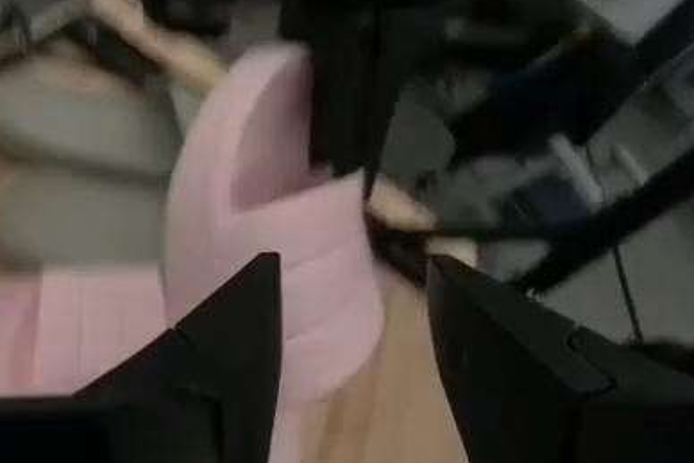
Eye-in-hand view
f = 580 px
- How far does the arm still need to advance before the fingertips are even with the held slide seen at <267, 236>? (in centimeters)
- Roughly 7.7 cm.
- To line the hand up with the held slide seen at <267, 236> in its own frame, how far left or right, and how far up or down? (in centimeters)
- Left 2.3 cm, then down 2.6 cm.
